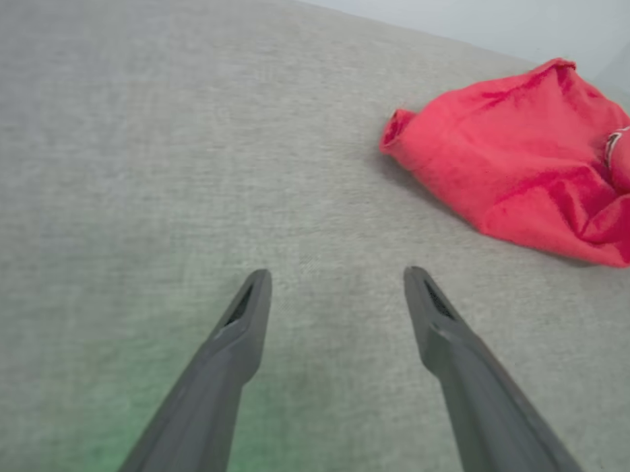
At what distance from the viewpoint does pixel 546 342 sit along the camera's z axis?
5.67 inches

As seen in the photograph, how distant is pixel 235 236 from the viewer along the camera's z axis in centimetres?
13.7

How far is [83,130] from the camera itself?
15.1 centimetres

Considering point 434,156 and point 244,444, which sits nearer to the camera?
point 244,444

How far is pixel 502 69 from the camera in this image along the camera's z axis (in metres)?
0.275

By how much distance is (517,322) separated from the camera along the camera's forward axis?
5.70 inches

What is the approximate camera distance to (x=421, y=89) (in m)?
0.222

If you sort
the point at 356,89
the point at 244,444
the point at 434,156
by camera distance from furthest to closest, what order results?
the point at 356,89 > the point at 434,156 > the point at 244,444

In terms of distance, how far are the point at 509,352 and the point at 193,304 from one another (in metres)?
0.130

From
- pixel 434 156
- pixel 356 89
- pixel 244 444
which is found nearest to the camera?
pixel 244 444

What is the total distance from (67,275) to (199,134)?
8.1 cm

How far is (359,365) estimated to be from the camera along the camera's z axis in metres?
0.122

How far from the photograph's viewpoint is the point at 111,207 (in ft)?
0.442

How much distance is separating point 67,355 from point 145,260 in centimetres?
3.7

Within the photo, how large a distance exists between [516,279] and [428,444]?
0.289 feet

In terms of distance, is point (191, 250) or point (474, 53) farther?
point (474, 53)

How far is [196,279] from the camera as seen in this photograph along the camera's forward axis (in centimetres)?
12.6

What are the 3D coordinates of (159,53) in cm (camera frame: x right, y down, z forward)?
(-8.8, -10.3, 19.0)

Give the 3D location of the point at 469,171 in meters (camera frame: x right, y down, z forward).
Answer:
(0.071, -0.030, 0.149)

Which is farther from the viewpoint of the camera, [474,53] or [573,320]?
[474,53]

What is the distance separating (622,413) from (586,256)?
7.4 centimetres

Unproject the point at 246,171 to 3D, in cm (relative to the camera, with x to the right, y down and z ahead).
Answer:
(-3.1, -3.0, 15.5)

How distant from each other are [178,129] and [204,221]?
5.4cm
